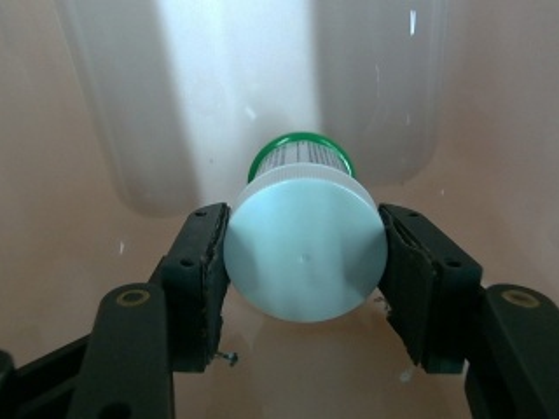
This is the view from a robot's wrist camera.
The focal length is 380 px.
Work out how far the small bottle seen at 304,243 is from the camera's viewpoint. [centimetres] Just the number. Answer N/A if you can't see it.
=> 7.7
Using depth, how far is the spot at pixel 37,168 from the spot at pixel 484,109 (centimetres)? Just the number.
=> 19.5
